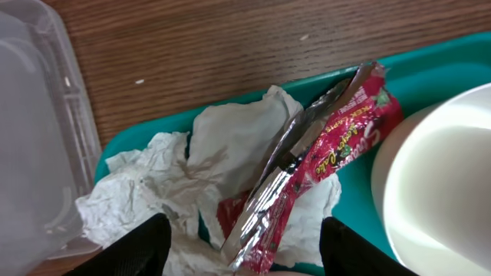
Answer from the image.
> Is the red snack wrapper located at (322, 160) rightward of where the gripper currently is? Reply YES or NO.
YES.
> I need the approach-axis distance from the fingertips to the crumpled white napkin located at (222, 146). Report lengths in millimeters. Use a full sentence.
The axial distance from the jaws to the crumpled white napkin located at (222, 146) is 63 millimeters.
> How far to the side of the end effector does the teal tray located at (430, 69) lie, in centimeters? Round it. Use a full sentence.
The off-center distance of the teal tray located at (430, 69) from the gripper centerline is 12 centimeters right.
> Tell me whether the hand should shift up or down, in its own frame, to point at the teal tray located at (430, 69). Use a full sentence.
To aim directly at the teal tray located at (430, 69), the end effector must shift, in its own frame, up.
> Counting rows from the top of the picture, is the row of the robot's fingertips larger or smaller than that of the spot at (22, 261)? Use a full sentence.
The row number is smaller for the robot's fingertips.
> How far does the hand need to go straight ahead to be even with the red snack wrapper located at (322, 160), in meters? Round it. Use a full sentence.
Depth-wise, along the approach, the red snack wrapper located at (322, 160) lies in front of the fingers by 0.05 meters.
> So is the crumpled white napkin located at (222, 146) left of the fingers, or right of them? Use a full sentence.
To reach the crumpled white napkin located at (222, 146), the hand has to go left.
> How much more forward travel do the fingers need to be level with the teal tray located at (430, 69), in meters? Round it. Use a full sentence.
Moving straight along its axis, the tool tip reaches the level of the teal tray located at (430, 69) after 0.09 meters.
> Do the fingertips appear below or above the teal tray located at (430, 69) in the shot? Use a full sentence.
In the shot, the fingertips are below the teal tray located at (430, 69).
